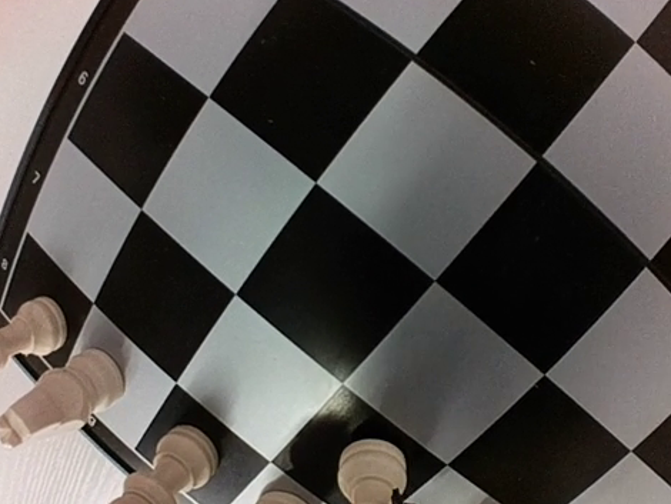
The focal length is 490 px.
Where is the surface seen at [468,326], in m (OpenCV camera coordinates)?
(0.027, 0.015, 0.098)

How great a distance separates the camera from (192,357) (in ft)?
0.382

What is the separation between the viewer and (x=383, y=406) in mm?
106

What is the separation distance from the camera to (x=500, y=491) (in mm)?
103

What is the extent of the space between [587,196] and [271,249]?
0.218ft

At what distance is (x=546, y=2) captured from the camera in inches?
3.23

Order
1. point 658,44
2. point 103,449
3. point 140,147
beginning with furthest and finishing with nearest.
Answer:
point 103,449
point 140,147
point 658,44

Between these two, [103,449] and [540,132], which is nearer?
[540,132]

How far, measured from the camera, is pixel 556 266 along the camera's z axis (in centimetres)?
9.1

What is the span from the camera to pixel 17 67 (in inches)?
5.26

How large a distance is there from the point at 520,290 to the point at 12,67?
168mm

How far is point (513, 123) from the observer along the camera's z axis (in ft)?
0.290

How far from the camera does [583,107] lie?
84 millimetres

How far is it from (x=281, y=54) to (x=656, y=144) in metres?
0.079

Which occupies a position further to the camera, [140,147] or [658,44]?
[140,147]

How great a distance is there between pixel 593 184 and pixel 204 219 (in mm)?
83

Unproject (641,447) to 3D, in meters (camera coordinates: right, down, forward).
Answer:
(0.071, 0.045, 0.092)

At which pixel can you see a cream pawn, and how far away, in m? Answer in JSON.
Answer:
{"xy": [374, 483], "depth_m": 0.096}
